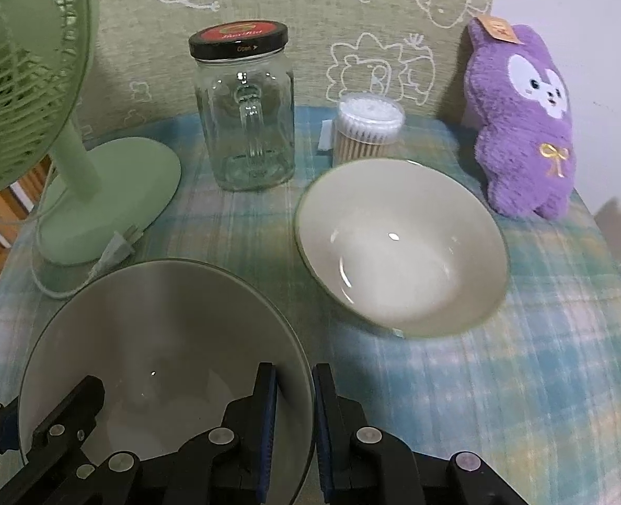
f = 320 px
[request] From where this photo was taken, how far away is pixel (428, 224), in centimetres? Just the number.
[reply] 20.8
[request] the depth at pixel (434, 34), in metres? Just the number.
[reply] 0.276
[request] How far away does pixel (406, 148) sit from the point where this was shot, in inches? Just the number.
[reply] 13.1
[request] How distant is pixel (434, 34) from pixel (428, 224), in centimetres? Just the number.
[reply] 24.1
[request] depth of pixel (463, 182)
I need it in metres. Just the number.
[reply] 0.306
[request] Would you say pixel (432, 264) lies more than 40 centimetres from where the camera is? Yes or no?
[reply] no
